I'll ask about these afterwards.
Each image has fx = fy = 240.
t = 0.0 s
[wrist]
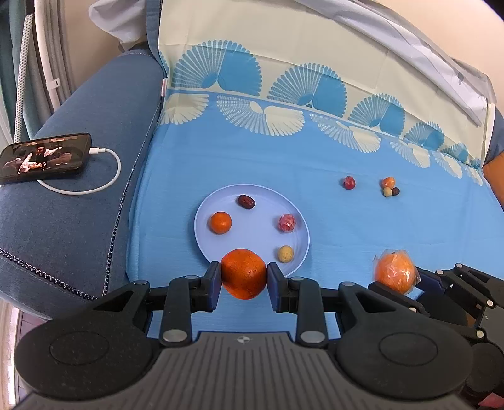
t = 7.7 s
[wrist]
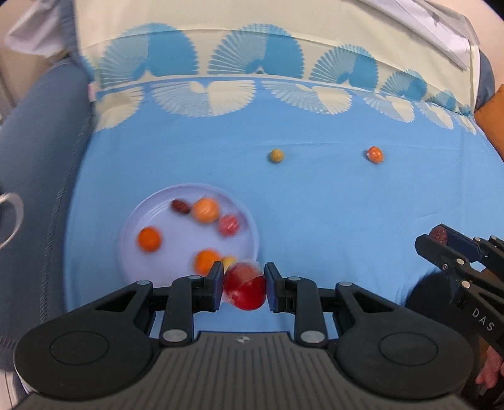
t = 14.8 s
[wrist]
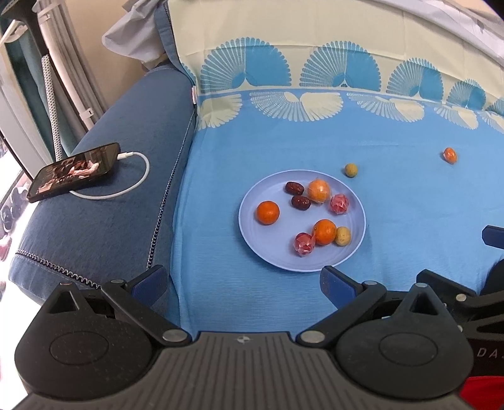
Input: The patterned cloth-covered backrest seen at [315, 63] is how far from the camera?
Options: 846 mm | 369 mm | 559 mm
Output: 559 mm
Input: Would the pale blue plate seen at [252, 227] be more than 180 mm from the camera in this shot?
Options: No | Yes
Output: Yes
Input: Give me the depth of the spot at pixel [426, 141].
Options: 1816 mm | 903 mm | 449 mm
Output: 449 mm
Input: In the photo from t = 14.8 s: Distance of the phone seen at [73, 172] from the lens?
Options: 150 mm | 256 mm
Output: 256 mm
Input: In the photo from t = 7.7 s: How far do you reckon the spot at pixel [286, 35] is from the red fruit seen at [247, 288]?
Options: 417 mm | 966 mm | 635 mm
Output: 635 mm
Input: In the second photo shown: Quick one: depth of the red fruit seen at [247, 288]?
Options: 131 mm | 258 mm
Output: 131 mm
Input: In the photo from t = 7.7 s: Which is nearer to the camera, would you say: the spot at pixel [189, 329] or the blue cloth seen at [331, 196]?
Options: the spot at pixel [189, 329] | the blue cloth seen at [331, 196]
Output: the spot at pixel [189, 329]
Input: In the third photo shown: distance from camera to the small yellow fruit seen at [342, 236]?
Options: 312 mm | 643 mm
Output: 312 mm
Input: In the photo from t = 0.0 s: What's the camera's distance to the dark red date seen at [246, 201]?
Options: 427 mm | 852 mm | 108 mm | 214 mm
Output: 427 mm
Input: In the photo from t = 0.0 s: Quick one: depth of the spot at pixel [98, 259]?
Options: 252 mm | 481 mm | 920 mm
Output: 252 mm
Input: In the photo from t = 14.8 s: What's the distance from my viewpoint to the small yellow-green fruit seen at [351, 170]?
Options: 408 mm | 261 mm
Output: 408 mm
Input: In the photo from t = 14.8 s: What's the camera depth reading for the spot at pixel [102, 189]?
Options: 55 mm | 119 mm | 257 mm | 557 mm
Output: 257 mm
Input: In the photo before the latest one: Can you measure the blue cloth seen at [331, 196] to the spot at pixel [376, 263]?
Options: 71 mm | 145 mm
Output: 145 mm
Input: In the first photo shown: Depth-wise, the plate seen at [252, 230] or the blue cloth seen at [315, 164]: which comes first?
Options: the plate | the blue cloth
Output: the plate
